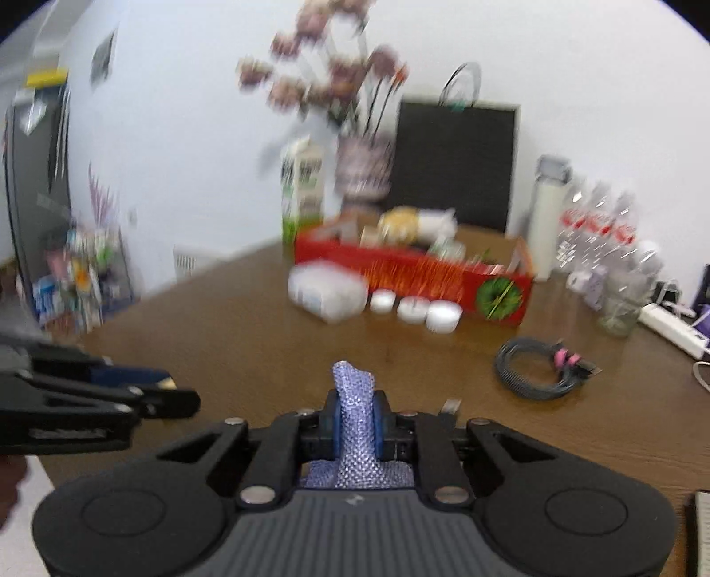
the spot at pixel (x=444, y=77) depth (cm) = 57.9
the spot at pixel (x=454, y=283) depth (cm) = 39.7
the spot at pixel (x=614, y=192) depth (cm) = 51.7
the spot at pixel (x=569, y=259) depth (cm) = 60.4
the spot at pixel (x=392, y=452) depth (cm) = 8.9
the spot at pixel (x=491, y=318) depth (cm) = 39.8
